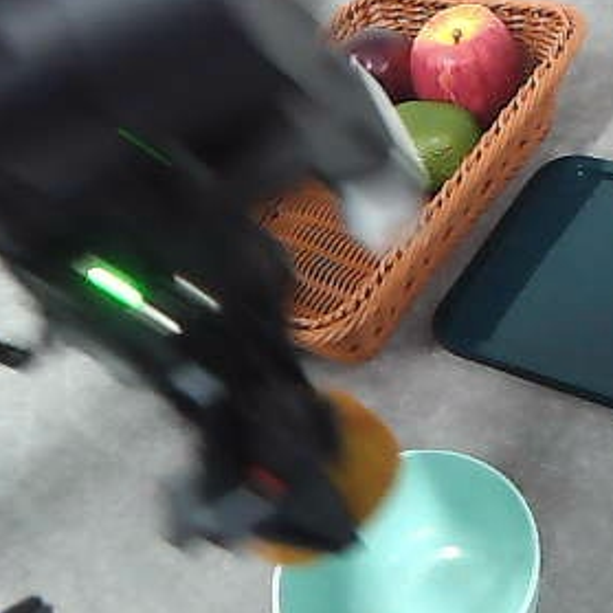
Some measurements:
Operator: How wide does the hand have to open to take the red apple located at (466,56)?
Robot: 0.072 m.
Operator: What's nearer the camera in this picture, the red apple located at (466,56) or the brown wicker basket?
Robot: The brown wicker basket.
